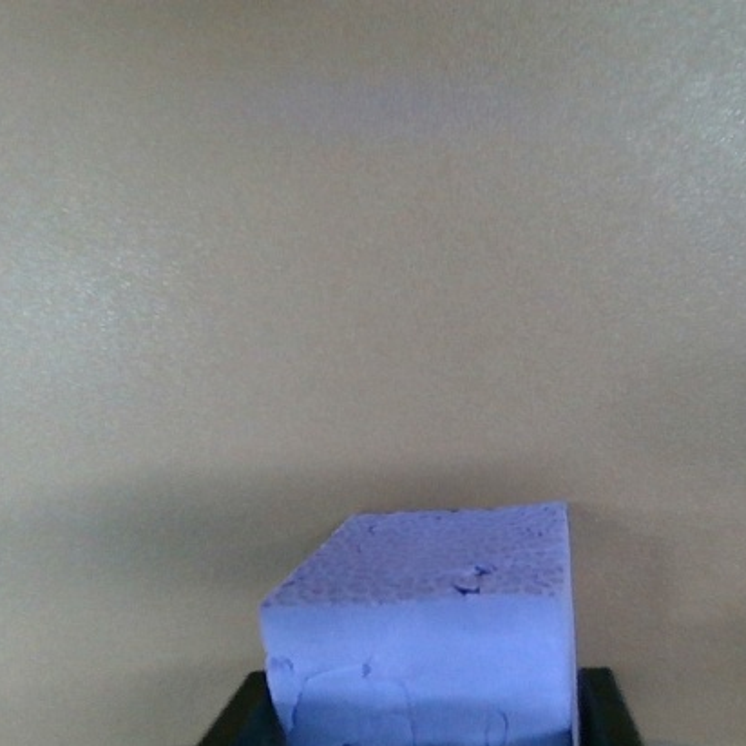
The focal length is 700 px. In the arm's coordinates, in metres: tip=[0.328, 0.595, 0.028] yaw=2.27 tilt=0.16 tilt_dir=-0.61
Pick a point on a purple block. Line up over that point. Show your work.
Purple block: pixel (420, 641)
Going straight down, the gripper lands at: (432, 692)
Error right in the image ≈ 0.004 m
Error up in the image ≈ 0.027 m
Image right, in the arm's axes = (cos(yaw), sin(yaw)) = (cos(2.27), sin(2.27)) = (-0.644, 0.765)
Image up, in the arm's axes = (-sin(yaw), cos(yaw)) = (-0.765, -0.644)
Move = error right × image right + error up × image up = 0.004 × (-0.644, 0.765) + 0.027 × (-0.765, -0.644) = (-0.023, -0.014) m
Goal = tip + move = (0.328, 0.595) + (-0.023, -0.014) = (0.305, 0.581) m
Length of the move = √((-0.023)² + (-0.014)²) = 0.027 m
Lined up already (within 0.02 m)? 0.027 ≥ 0.02, so no
